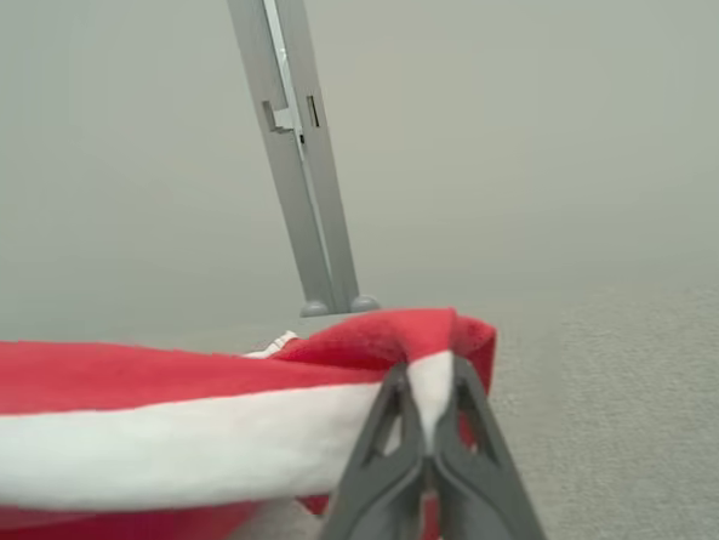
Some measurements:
### Please determine how far apart pixel (541, 164) and pixel (262, 43) are. (Unit: centimeters) Just the number.
34.8

### At what distance from the camera does pixel (342, 157) appear, in centimeters? Just the number.
74.2

### Give me the depth of pixel (108, 79). (Unit: centimeters) Just the number.
74.1

